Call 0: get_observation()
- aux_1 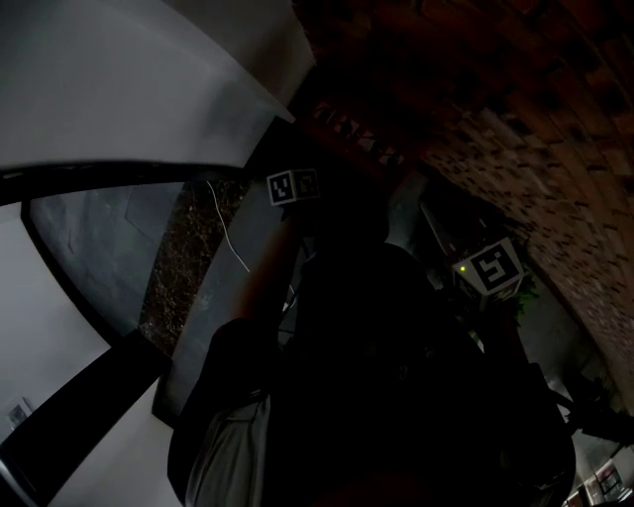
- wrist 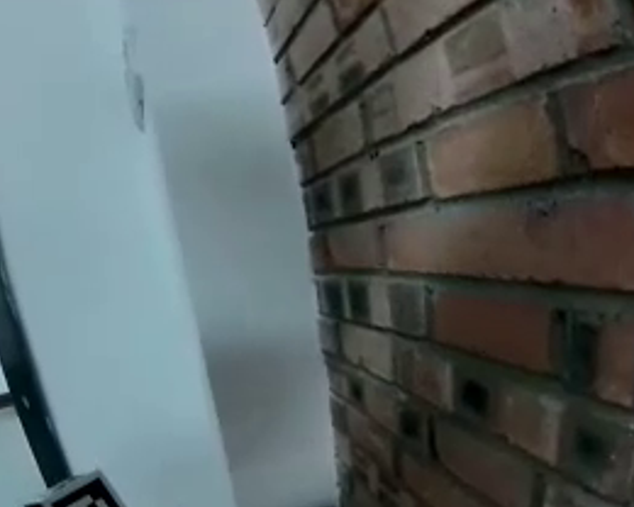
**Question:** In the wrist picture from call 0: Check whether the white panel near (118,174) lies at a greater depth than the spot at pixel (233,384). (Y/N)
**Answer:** Y.

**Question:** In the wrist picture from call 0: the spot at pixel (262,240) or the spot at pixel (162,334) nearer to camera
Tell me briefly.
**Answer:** The spot at pixel (262,240).

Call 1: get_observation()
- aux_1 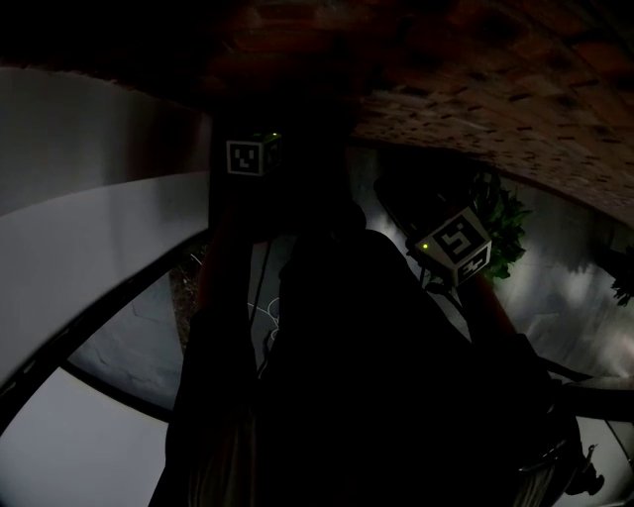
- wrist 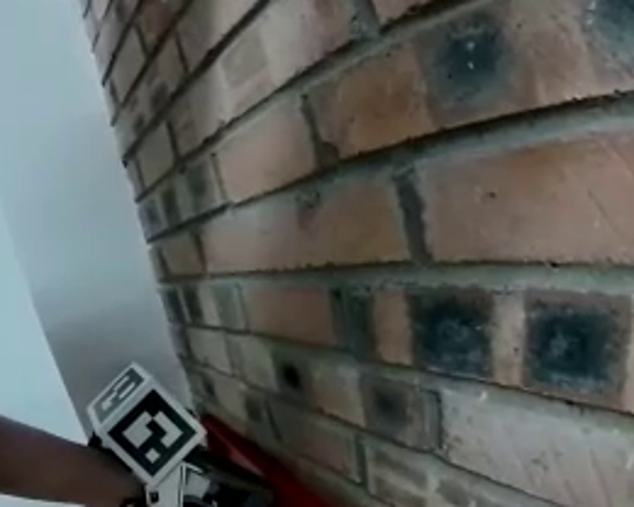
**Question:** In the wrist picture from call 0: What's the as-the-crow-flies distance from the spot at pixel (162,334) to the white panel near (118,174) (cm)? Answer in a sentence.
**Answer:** It's about 29.9 cm.

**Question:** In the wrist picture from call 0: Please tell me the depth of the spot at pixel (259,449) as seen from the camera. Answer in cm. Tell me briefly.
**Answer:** Roughly 51.5 cm from the viewpoint.

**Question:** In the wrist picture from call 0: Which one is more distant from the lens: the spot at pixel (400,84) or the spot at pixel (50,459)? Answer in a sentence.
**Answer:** The spot at pixel (50,459) is further away.

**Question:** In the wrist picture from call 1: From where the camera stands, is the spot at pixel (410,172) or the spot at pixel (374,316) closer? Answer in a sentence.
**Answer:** That would be the spot at pixel (410,172).

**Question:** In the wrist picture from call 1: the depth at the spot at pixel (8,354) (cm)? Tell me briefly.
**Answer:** 47.2 cm.

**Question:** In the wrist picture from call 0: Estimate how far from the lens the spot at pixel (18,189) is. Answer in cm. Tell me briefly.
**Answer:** Depth: 52.7 cm.

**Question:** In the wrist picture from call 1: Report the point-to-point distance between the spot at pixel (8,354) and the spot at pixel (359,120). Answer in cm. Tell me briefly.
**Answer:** roughly 64.2 cm

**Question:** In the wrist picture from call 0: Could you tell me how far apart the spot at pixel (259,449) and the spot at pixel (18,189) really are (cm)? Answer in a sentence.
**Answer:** It's about 61.7 cm.

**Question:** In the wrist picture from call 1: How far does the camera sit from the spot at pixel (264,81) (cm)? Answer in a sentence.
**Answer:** It's about 25.8 cm away.

